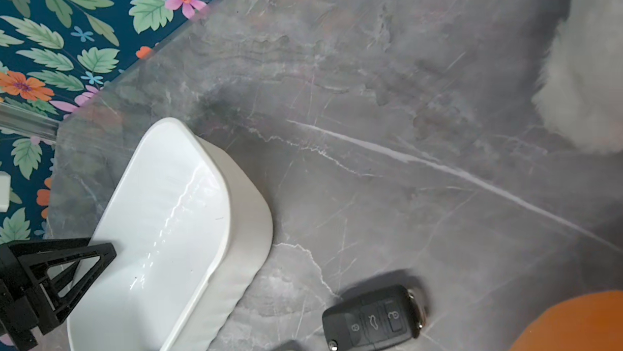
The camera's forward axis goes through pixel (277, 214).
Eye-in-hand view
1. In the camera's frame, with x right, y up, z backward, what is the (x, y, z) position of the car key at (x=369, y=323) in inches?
[1.9, -2.7, -8.5]
